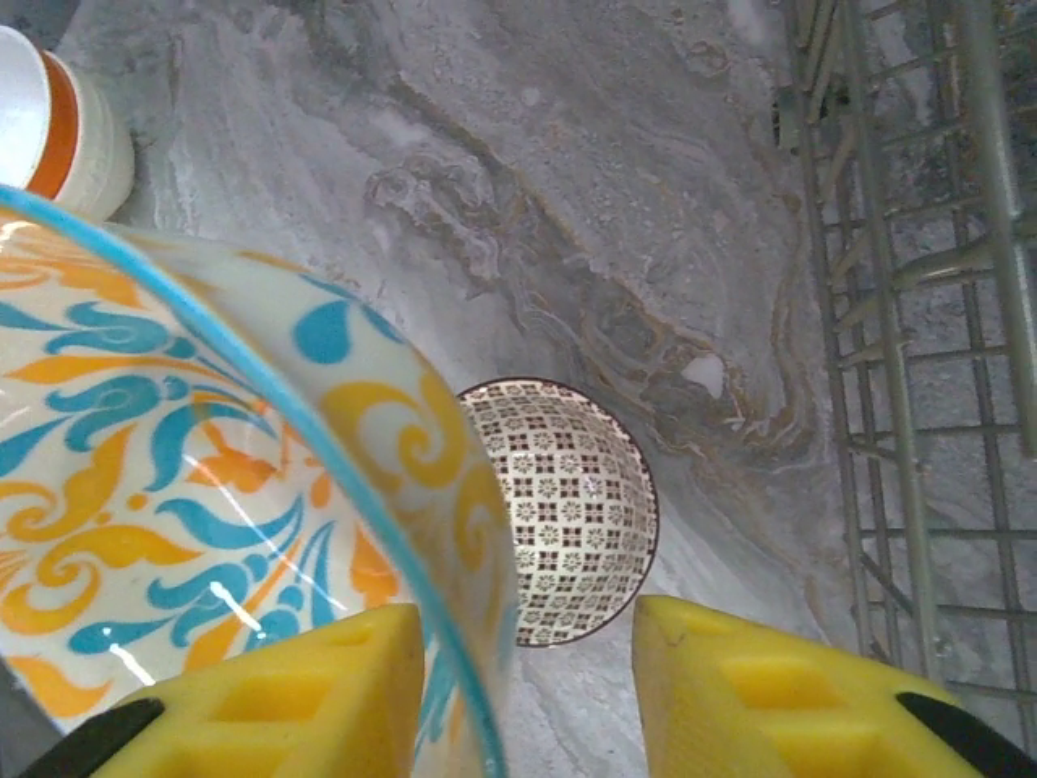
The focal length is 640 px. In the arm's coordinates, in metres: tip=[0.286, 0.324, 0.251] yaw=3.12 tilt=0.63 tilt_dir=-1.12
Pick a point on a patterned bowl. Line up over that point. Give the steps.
Patterned bowl: at (203, 503)
Going straight down, the gripper lands at: (674, 506)
Error right in the image ≈ -0.081 m
Error up in the image ≈ 0.016 m
Image right, in the arm's axes = (cos(yaw), sin(yaw)) = (cos(3.12), sin(3.12)) = (-1.000, 0.022)
Image up, in the arm's axes = (-sin(yaw), cos(yaw)) = (-0.022, -1.000)
Move = error right * image right + error up * image up = -0.081 * (-1.000, 0.022) + 0.016 * (-0.022, -1.000) = (0.081, -0.018) m
Target = tip + move = (0.286, 0.324) + (0.081, -0.018) = (0.367, 0.306) m
Length of the move = sqrt(0.081^2 + (-0.018)^2) = 0.083 m
Already lined up (within 0.02 m)? 0.083 >= 0.02, so no
